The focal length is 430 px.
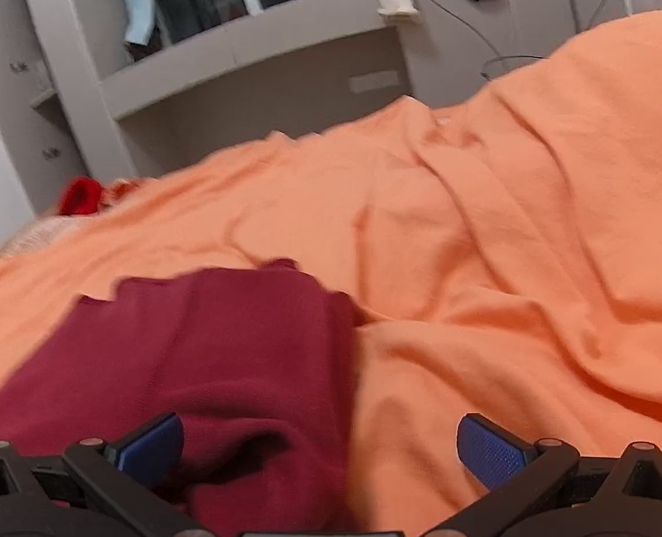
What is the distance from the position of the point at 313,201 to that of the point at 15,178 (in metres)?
2.05

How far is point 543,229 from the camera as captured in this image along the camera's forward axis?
0.855 ft

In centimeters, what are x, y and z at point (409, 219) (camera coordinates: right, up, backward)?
(5.7, 3.6, -31.0)

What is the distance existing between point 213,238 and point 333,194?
13.1 cm

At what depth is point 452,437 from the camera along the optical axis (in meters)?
0.16

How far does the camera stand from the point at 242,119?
2.26 metres

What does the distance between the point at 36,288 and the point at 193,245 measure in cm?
30.3

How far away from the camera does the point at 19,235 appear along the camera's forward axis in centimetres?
101.9

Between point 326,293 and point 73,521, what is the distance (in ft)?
0.64

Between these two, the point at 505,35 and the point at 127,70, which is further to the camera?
the point at 127,70

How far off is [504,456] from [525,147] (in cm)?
28.8

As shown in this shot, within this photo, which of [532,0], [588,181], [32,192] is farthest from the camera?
[32,192]

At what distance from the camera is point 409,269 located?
11.20 inches

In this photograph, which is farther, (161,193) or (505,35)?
(505,35)

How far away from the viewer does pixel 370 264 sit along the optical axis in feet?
0.97

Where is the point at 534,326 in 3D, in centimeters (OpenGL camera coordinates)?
(10.3, -2.7, -19.9)

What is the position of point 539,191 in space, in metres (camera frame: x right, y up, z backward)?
(0.148, 0.058, -0.278)

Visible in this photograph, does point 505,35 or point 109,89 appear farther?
point 109,89

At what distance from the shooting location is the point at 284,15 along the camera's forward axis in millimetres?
1501

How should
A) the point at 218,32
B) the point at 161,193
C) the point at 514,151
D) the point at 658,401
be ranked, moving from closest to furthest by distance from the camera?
the point at 658,401 → the point at 514,151 → the point at 161,193 → the point at 218,32

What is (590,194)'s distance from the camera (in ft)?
0.85

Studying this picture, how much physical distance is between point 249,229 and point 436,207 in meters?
0.20

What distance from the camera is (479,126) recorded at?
0.41 meters
